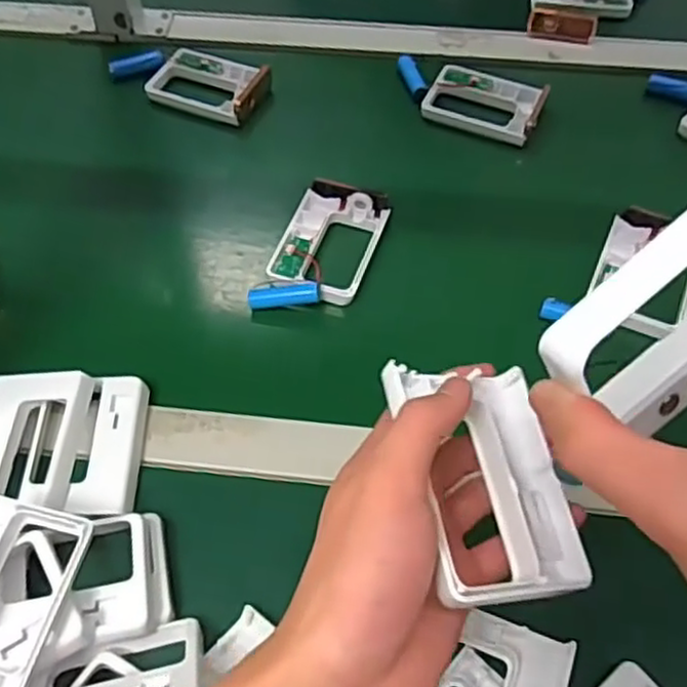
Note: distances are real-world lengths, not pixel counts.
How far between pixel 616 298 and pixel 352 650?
0.129 metres

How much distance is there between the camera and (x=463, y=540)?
0.298 metres

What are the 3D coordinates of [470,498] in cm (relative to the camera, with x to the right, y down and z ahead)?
(5.4, 6.6, 30.9)

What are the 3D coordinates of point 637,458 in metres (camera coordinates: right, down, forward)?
(0.078, 0.031, 0.194)

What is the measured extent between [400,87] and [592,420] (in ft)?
1.739

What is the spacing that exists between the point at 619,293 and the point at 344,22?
1.999 ft

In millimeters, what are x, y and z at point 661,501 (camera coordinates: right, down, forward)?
(83, 41, 190)

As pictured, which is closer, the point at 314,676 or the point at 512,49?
the point at 314,676

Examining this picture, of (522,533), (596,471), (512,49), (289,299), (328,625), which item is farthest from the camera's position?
(512,49)

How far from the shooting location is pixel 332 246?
55.5 centimetres

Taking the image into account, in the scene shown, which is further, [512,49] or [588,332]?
[512,49]

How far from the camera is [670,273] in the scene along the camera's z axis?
0.199 m

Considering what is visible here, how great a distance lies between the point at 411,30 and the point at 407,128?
13.5cm

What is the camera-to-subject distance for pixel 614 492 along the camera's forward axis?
7.76 inches

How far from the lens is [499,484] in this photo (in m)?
0.285

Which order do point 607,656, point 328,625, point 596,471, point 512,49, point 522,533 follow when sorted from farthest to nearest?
point 512,49
point 607,656
point 522,533
point 328,625
point 596,471

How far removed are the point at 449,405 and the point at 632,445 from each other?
0.249ft

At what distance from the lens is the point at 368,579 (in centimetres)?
22.3

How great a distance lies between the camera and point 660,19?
0.757 metres

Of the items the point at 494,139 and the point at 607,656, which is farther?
the point at 494,139

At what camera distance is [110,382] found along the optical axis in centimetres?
45.9

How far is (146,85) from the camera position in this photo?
25.93 inches

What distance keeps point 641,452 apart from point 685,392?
0.168ft
